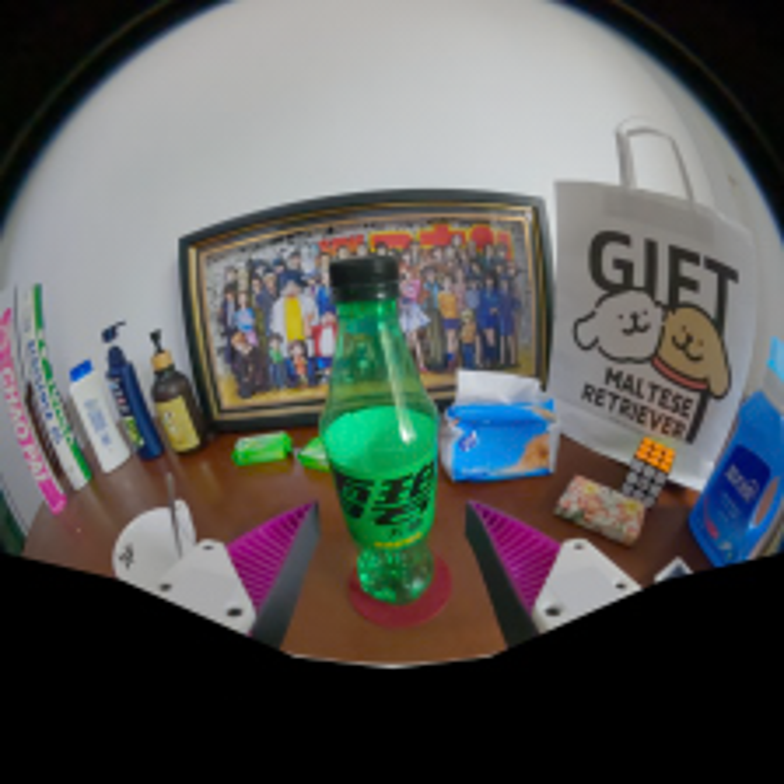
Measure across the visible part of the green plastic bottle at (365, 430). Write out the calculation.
Real span ~ 5.8 cm
Edge pixels: (320, 430), (435, 430)
Span in pixels = 435 - 320 = 115 px
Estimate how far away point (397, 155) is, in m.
0.41
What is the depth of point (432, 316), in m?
0.46
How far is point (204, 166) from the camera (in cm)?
36.7
